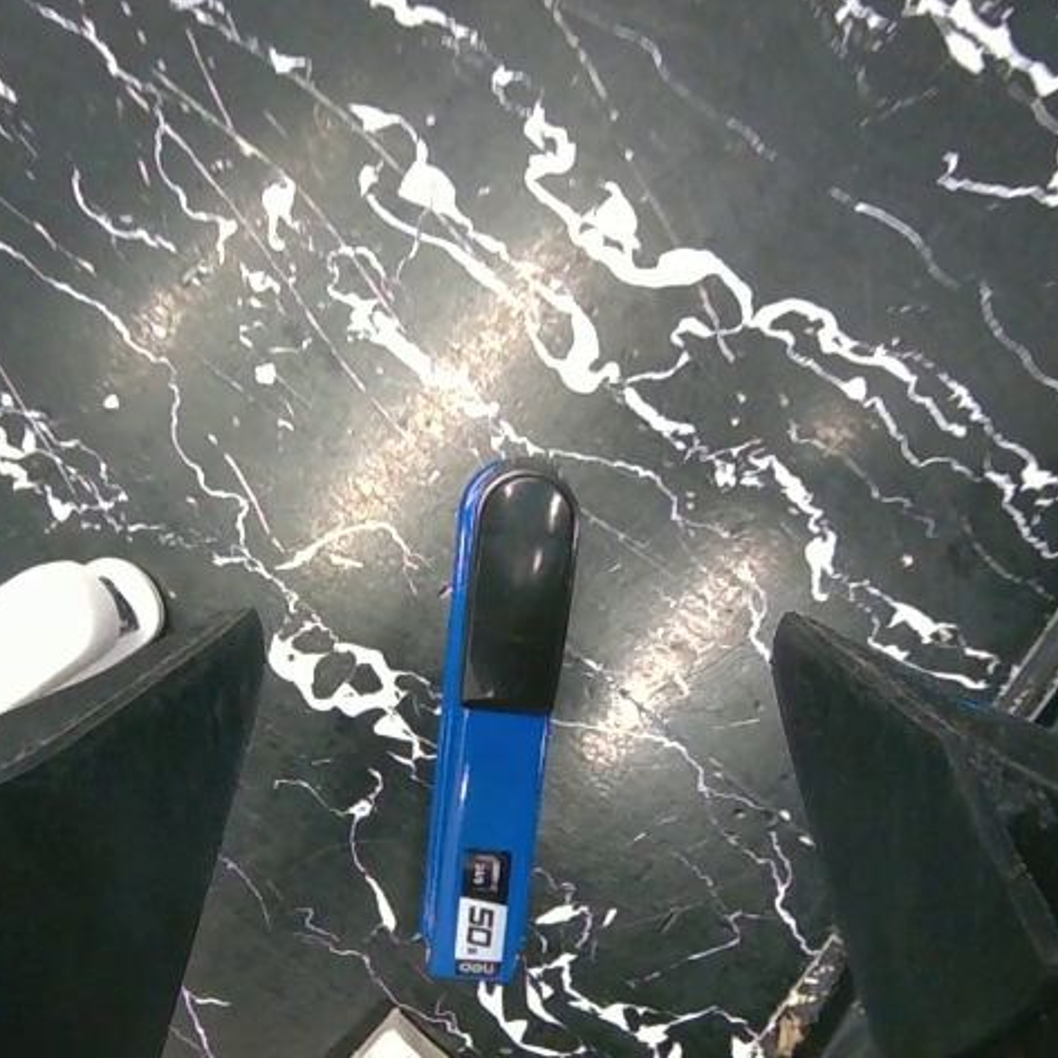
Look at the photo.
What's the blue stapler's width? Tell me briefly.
Width-wise, the blue stapler comes in at 2.8 cm.
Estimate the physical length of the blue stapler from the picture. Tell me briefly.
Tip to tip, the blue stapler measures about 14.3 cm.
